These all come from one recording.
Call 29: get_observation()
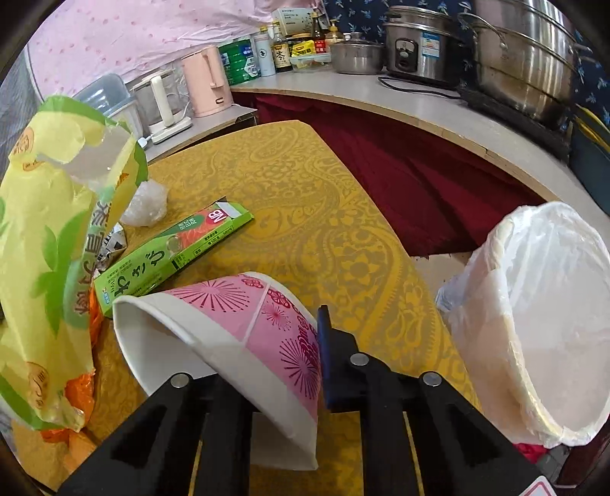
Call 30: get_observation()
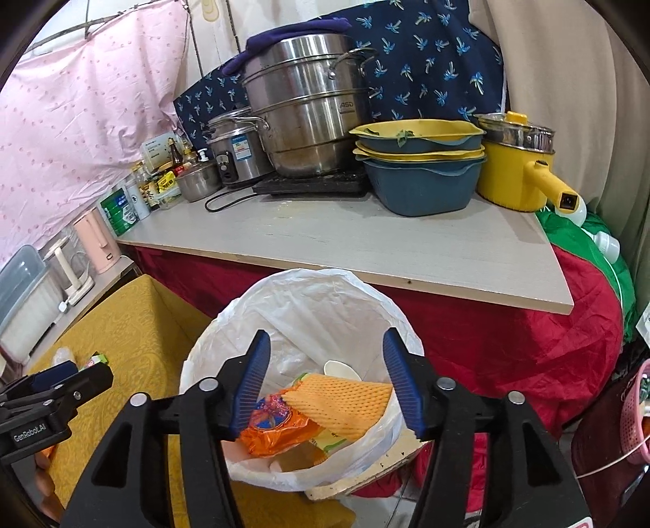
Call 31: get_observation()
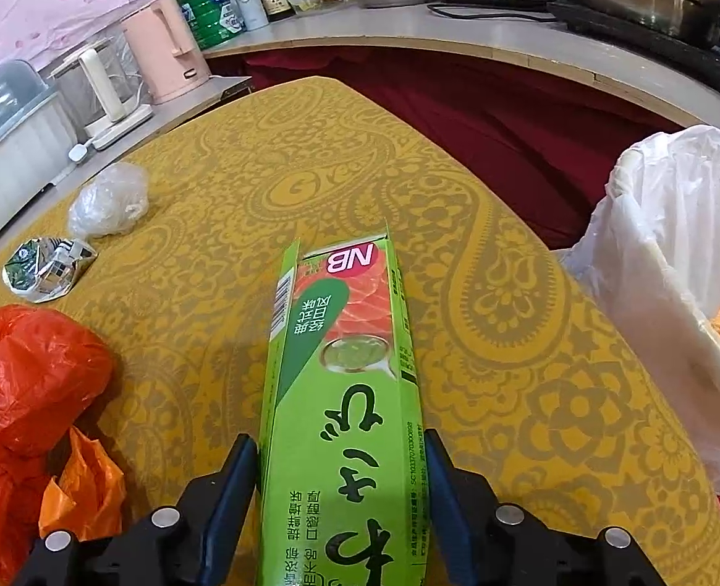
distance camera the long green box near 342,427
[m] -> 0.106m
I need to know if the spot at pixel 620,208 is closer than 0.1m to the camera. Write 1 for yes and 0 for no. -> 0
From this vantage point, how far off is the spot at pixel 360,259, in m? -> 0.151m
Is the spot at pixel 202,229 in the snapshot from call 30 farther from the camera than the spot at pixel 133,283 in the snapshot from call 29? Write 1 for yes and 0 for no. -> 1
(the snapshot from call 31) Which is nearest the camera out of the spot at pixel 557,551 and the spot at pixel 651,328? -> the spot at pixel 557,551
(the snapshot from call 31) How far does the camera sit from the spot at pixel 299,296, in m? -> 0.147m
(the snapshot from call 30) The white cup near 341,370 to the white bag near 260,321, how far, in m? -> 0.156m
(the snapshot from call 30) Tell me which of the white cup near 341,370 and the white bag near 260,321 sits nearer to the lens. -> the white bag
